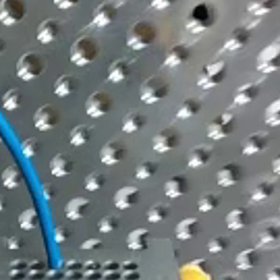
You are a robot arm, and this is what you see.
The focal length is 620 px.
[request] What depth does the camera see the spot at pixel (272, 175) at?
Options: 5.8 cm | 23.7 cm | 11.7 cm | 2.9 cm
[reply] 23.7 cm
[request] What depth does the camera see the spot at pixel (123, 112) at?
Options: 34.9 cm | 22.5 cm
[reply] 22.5 cm
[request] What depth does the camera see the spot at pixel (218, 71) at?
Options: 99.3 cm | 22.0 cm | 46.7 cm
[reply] 22.0 cm
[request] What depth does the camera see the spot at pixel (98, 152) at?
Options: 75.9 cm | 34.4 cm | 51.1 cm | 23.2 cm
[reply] 23.2 cm
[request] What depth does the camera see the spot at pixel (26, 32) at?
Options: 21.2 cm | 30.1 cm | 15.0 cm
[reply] 21.2 cm
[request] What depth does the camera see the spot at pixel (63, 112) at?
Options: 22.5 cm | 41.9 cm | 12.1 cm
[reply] 22.5 cm
